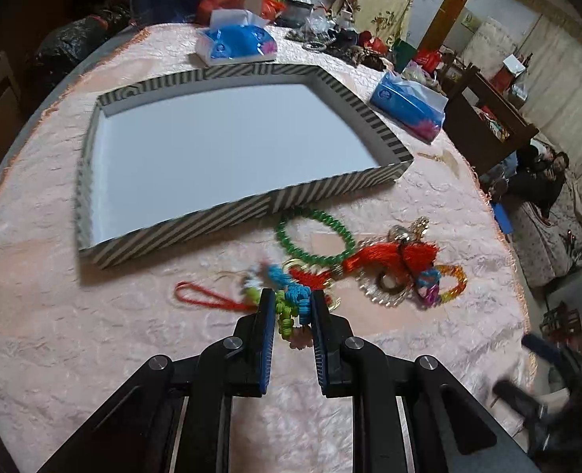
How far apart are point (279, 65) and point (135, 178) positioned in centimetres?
25.7

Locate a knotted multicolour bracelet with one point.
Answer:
[290, 319]

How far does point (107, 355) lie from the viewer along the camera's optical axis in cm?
12.3

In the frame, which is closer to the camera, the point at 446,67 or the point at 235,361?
the point at 235,361

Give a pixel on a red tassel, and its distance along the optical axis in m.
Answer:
(393,256), 0.200 m

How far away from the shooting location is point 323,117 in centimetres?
30.1

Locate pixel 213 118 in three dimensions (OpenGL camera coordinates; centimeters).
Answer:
(-9.1, 13.9, -25.2)

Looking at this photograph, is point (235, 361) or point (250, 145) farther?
point (250, 145)

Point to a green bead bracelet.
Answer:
(314,236)

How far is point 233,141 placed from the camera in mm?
240

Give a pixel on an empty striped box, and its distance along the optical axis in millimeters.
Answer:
[231,214], 176 millimeters

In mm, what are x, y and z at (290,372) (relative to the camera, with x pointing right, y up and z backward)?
(0, -96, -153)

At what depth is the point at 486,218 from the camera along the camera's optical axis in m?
0.309

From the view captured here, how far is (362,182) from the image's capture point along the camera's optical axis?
0.761 feet

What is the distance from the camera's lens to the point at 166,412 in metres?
0.049

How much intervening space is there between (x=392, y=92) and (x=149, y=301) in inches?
17.18

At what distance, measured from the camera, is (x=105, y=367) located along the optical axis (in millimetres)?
118

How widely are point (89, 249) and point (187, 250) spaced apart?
78 millimetres

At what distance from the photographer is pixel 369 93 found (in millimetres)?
397

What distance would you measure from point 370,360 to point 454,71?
3644mm

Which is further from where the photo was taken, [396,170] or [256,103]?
[256,103]
